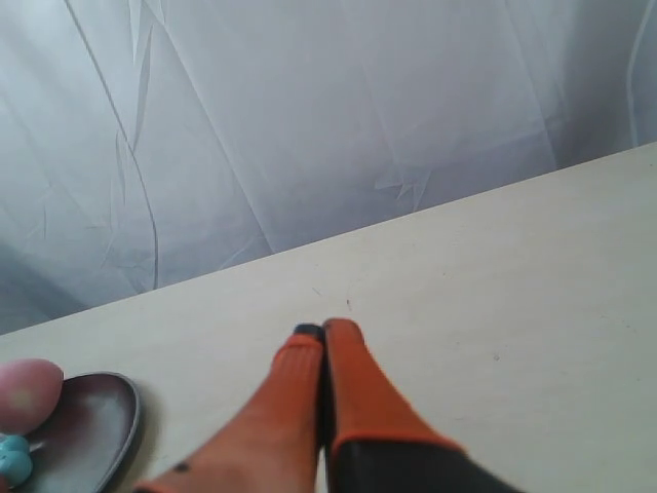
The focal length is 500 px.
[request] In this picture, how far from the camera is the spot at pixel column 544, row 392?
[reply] around 353 mm
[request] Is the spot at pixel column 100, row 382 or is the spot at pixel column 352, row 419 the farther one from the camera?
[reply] the spot at pixel column 100, row 382
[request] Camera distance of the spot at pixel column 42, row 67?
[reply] around 772 mm
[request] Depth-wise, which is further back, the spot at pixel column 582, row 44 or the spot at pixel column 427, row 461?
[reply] the spot at pixel column 582, row 44
